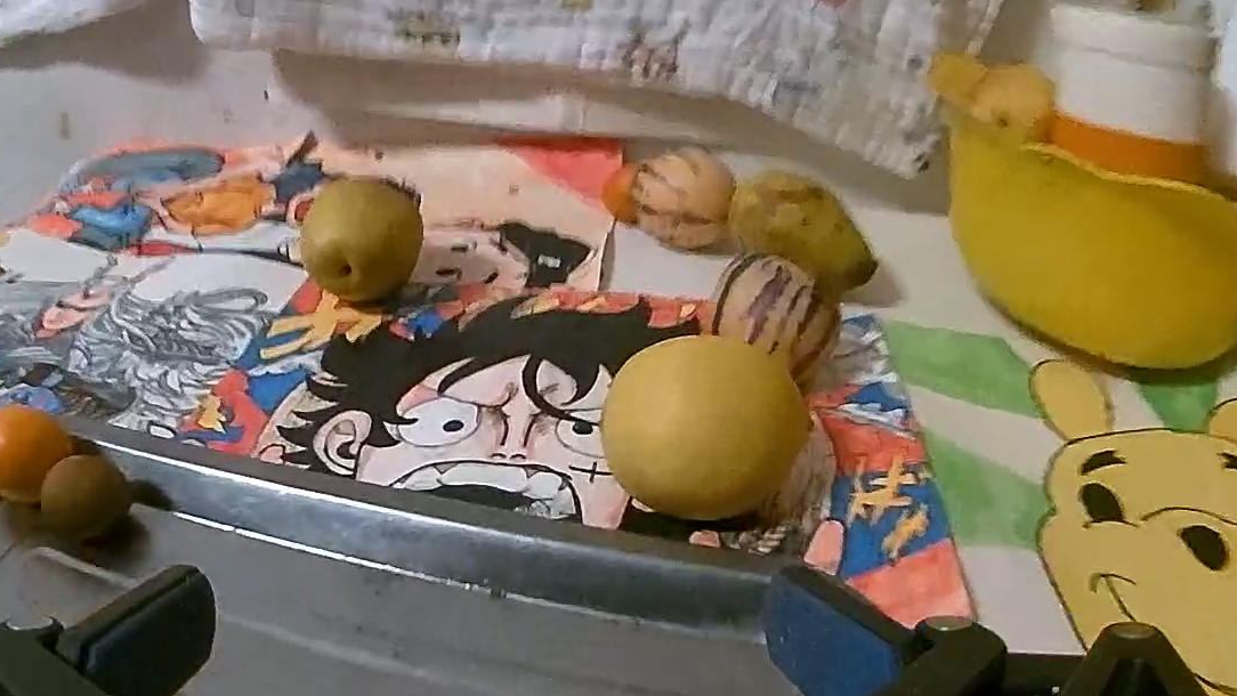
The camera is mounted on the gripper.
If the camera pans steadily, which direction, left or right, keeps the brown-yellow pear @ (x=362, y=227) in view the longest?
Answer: left
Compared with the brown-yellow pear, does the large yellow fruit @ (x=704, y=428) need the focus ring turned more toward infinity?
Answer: no
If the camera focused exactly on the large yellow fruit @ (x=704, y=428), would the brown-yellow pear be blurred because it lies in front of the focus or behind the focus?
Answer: behind the focus
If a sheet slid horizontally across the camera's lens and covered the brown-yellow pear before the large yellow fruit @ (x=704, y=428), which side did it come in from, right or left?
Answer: left
